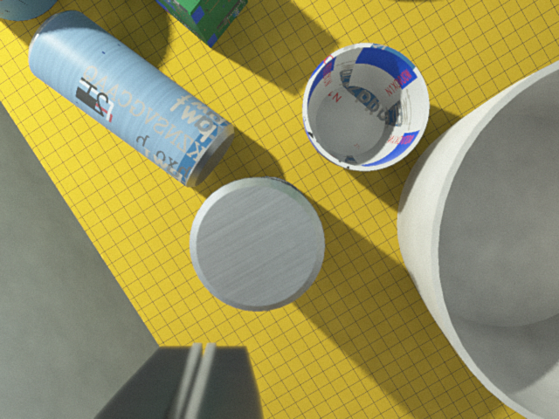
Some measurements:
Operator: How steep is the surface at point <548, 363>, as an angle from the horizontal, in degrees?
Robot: 83°
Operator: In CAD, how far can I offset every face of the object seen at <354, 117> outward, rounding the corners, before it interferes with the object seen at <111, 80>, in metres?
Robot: 0.048m
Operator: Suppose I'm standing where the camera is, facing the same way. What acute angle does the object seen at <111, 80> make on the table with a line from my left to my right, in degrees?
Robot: 36°
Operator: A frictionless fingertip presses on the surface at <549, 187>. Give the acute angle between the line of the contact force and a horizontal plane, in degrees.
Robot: 90°
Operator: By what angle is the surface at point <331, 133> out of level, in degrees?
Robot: 0°
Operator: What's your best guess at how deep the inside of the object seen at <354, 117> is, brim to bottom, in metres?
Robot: 0.064m
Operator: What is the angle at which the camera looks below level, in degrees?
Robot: 85°
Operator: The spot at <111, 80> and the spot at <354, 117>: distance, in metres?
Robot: 0.167m
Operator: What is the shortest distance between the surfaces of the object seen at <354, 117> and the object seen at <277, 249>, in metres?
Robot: 0.026m
